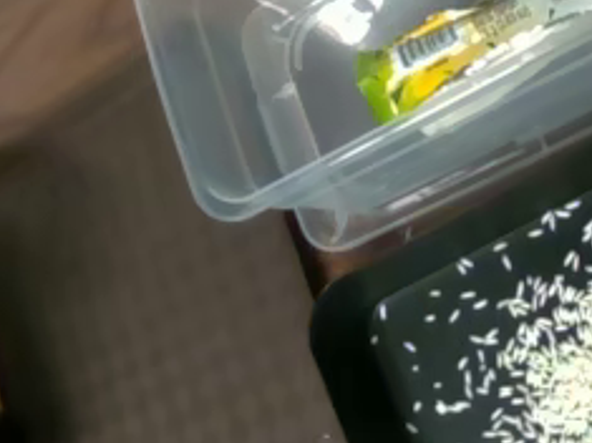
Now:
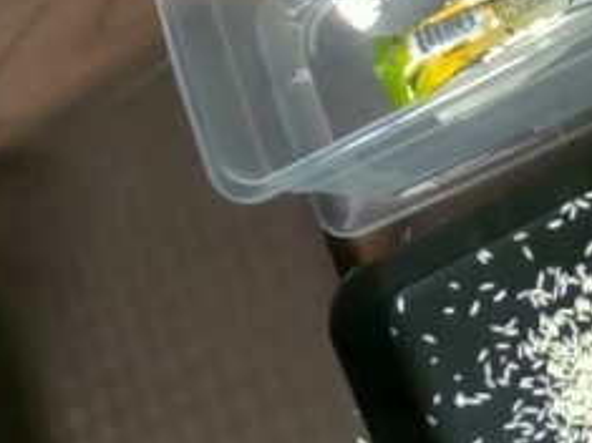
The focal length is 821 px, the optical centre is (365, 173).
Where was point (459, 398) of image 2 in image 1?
[439, 406]
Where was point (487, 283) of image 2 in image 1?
[468, 291]
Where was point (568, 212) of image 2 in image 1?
[547, 223]
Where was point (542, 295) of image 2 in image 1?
[522, 305]
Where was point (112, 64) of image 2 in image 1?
[104, 70]
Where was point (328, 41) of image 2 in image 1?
[314, 55]
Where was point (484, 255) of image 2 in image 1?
[465, 265]
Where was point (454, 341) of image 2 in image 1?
[434, 349]
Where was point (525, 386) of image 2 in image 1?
[504, 395]
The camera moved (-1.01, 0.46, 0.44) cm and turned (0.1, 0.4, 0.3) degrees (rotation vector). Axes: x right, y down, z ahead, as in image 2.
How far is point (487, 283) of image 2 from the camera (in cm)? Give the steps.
In image 1: (468, 291)
Lens distortion: small
Corrected for the turn = (468, 291) rotated by (-0.1, -0.4, -0.3) degrees = (463, 292)
Parallax in x = 463 - 487 = -24 px
Pixels from centre = 463 - 365 = 98 px
Depth = (focal length * move right - pixels from centre * move ahead) / parallax = (821 * (-1.01) - 98 * 0.44) / (-24) = (-829.21 - 43.12) / (-24) = -872.33 / (-24) = 36.3 cm
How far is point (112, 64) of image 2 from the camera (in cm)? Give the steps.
In image 1: (104, 70)
Lens distortion: small
Corrected for the turn = (104, 70) rotated by (-0.1, -0.4, -0.3) degrees = (97, 73)
Parallax in x = 97 - 112 = -15 px
Pixels from centre = 97 - 365 = -268 px
Depth = (focal length * move right - pixels from centre * move ahead) / parallax = (821 * (-1.01) - (-268) * 0.44) / (-15) = (-829.21 - (-117.92)) / (-15) = -711.29 / (-15) = 47.4 cm
